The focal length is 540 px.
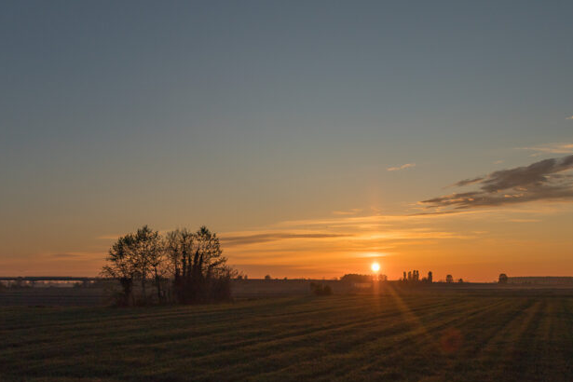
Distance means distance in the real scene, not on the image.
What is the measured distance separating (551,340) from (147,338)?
2083cm

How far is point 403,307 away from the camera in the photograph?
62301 mm

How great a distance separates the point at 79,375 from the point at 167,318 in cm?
2650

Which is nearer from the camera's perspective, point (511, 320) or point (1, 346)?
point (1, 346)

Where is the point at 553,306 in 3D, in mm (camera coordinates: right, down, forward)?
(33226, 14399, 67132)

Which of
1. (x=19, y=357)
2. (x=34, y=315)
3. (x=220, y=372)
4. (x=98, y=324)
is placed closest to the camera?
(x=220, y=372)

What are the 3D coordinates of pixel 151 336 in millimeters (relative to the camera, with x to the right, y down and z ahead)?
(-7203, 7800, 28538)

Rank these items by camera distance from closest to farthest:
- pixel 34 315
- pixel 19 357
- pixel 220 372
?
pixel 220 372 < pixel 19 357 < pixel 34 315

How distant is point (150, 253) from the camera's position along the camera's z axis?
76.2 meters

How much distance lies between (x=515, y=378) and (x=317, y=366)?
644cm

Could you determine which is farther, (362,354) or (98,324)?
(98,324)

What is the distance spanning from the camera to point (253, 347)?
2385 centimetres

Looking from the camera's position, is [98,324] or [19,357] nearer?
[19,357]

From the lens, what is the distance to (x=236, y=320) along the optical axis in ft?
130

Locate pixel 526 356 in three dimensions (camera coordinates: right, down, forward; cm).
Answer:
(983, 680, 2212)

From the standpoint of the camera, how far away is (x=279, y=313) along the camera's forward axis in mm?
48787

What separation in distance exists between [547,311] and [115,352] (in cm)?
4653

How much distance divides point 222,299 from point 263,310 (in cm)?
2751

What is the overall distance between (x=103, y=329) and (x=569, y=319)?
3628cm

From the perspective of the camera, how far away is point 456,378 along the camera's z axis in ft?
55.6

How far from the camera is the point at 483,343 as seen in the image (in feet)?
87.0

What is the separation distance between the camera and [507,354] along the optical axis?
22565 millimetres

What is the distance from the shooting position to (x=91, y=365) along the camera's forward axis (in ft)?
63.1
